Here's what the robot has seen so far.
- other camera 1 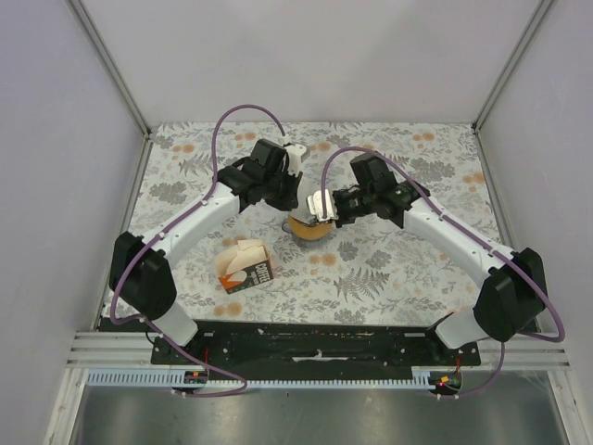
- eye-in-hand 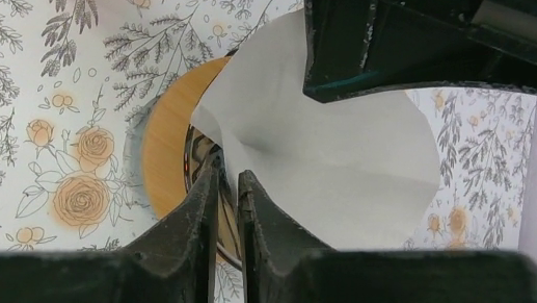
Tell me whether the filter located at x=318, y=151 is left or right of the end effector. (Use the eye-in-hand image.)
right

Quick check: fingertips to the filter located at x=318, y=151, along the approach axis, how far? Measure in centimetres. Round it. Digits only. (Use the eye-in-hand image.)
3

